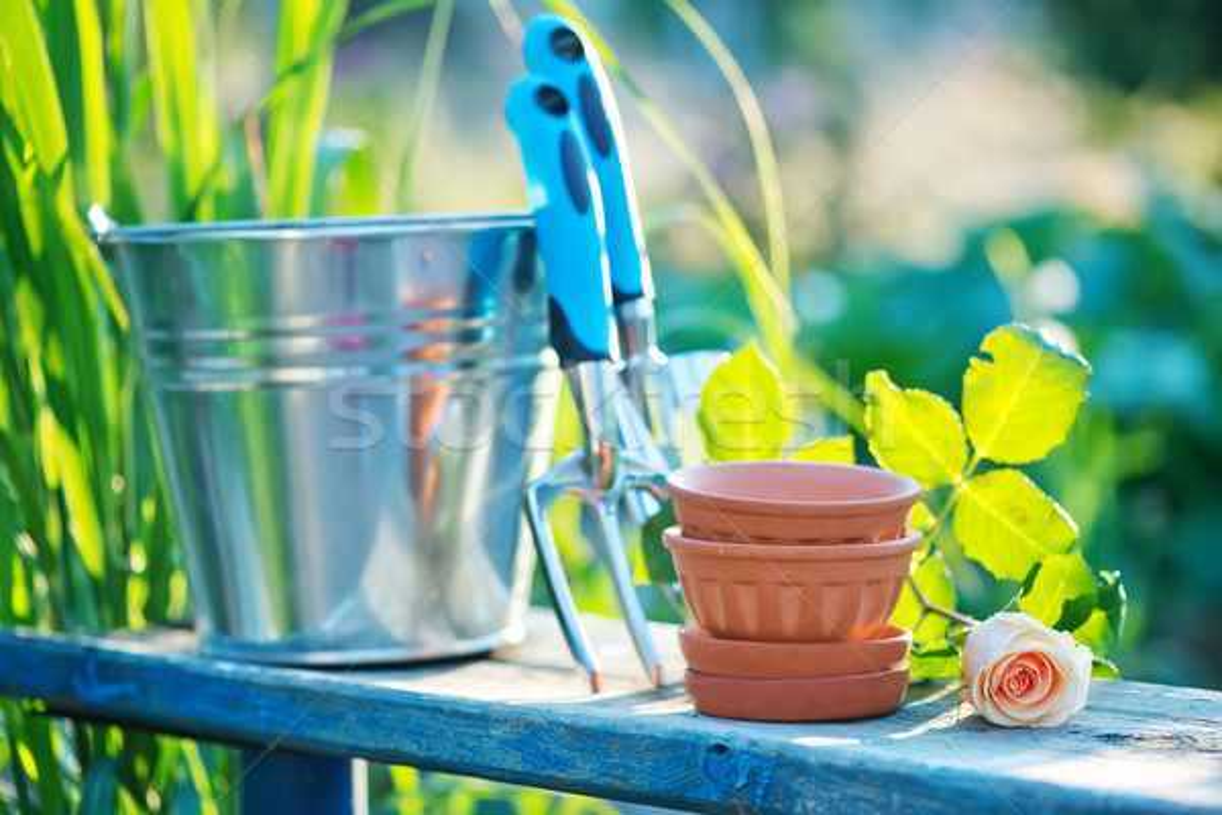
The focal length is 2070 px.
the galvanized metal bucket how wide
[meters] Format: JSON
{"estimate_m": 0.215}

If I'm looking through this camera, how far away is the bucket rim at (314, 229) (meters)? Format: JSON
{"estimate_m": 0.958}

Can u tell how long the blue handled garden tool at (579, 357) is
[meters] Format: JSON
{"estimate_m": 0.280}

How long is it, the terracotta pot at (791, 502) (meters)? Format: JSON
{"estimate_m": 0.102}

What size is the bucket rim at (314, 229) along its longest edge (meters)? Format: JSON
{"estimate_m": 0.203}

